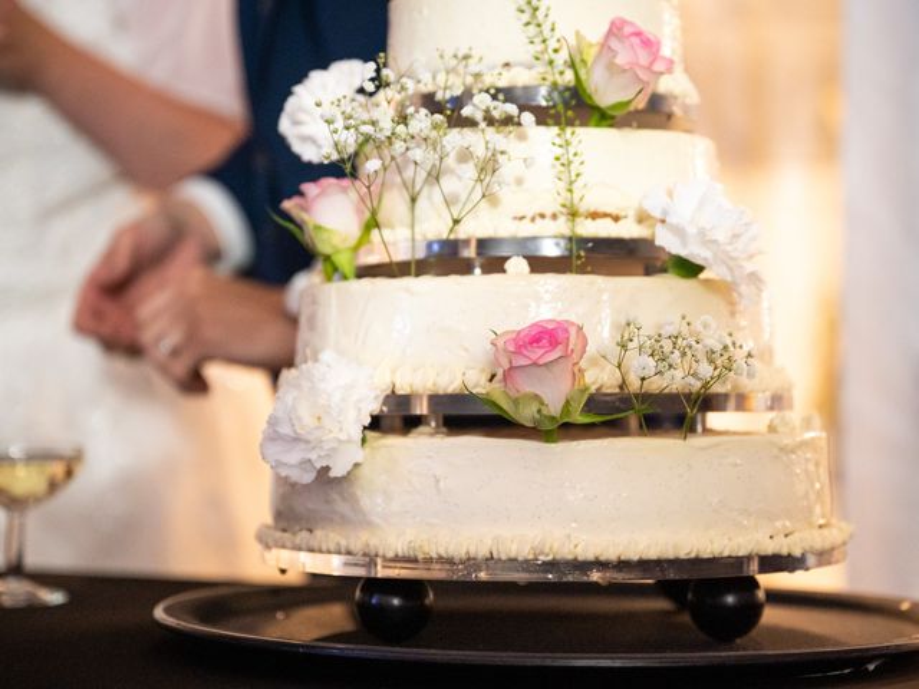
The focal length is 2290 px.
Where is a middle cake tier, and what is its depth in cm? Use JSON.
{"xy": [491, 305], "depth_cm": 141.3}
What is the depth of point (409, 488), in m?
1.403
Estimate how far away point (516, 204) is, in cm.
145.1
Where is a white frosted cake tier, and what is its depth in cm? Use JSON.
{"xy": [566, 498], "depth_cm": 137.6}
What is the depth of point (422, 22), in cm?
151.6
